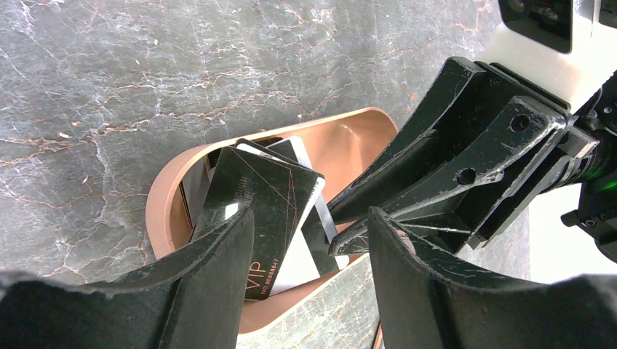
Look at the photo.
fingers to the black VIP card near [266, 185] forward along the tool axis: 1.7 centimeters
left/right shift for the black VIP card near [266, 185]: 2.2 centimeters left
